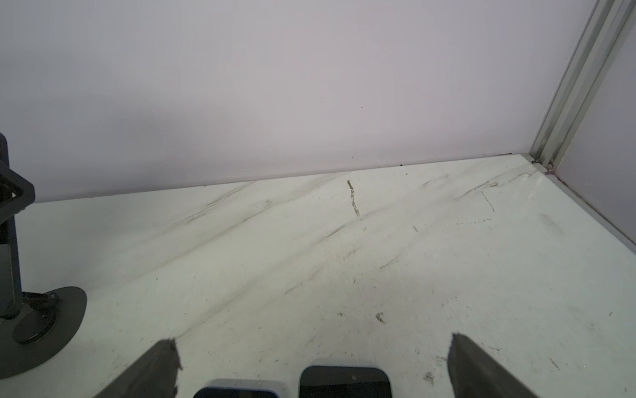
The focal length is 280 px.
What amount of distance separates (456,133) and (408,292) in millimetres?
280

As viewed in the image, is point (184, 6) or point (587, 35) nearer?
point (184, 6)

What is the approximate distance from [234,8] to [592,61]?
18.16 inches

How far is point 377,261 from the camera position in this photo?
0.317 meters

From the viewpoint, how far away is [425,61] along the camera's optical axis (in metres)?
0.383

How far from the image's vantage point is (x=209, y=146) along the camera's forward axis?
42.6 cm

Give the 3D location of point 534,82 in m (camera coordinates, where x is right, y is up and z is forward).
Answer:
(0.313, 0.159, 0.416)

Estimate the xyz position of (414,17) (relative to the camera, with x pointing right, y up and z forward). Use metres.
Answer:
(0.119, 0.211, 0.350)

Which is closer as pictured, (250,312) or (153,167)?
(250,312)

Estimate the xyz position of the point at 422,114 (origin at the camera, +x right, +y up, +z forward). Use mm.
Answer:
(157, 119, 430)

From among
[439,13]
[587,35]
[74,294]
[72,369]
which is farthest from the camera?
[587,35]

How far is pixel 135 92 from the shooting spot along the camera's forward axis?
1.210 ft

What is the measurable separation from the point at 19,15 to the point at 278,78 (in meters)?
0.301

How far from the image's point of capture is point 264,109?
40.1 centimetres

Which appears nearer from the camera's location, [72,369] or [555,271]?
[72,369]

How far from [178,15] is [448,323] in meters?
0.422

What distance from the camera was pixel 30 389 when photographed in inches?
9.26

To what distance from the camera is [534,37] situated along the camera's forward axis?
1.243 feet

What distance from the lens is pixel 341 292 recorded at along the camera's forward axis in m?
0.291

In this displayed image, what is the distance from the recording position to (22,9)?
0.303 metres

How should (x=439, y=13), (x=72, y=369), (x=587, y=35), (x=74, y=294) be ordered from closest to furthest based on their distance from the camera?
(x=72, y=369)
(x=74, y=294)
(x=439, y=13)
(x=587, y=35)

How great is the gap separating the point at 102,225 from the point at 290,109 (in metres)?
0.296

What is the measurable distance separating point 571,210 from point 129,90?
0.585 m
